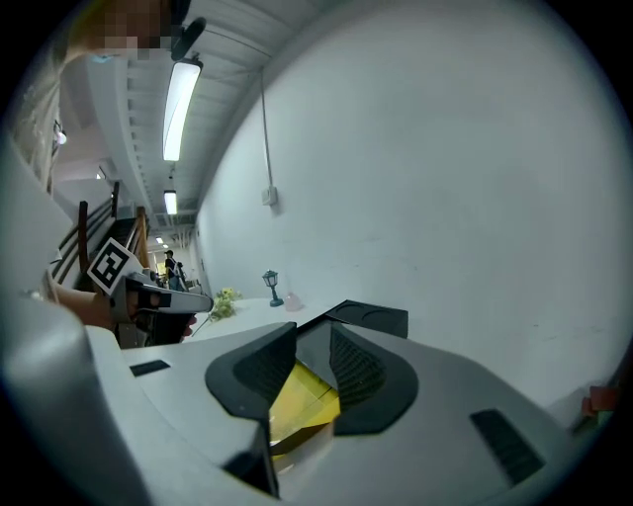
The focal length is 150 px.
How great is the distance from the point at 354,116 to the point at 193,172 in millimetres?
2970

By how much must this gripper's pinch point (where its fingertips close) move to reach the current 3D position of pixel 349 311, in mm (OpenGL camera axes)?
(95, -125, -289)

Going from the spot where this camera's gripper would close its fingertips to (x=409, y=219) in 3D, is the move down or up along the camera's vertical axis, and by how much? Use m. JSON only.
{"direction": "up", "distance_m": 0.134}

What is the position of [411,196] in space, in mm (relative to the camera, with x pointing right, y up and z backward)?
(259, 146, -360)

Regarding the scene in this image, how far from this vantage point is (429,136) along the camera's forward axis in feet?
0.95

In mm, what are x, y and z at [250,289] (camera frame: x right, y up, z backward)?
(-568, -340, -1164)

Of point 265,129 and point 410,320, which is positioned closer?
point 410,320

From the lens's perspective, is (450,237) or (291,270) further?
(291,270)

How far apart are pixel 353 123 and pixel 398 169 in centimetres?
24.5

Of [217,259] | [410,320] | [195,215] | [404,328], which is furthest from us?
[195,215]

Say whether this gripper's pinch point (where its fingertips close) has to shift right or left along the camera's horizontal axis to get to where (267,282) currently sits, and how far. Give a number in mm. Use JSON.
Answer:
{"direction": "left", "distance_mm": 247}

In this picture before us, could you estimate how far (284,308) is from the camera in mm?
678

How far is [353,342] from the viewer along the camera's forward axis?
76mm

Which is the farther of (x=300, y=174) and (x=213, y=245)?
(x=213, y=245)

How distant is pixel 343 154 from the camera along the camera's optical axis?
475mm

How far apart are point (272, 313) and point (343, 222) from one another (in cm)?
50.9

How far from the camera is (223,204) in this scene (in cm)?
143.2

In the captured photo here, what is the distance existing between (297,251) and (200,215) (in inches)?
132.57

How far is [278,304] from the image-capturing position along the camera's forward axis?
0.72m

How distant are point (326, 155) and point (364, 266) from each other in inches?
17.26

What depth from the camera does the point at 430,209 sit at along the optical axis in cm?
33.3

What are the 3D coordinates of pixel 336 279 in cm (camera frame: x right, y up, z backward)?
(7.3, -12.0, -57.5)

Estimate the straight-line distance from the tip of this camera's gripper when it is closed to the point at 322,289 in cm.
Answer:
53.8

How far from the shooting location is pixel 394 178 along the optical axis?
38.3cm

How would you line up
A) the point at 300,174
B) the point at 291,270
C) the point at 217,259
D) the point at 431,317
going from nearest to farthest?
the point at 431,317
the point at 300,174
the point at 291,270
the point at 217,259

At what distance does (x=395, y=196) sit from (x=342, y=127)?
326mm

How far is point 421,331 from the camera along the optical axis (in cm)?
37.3
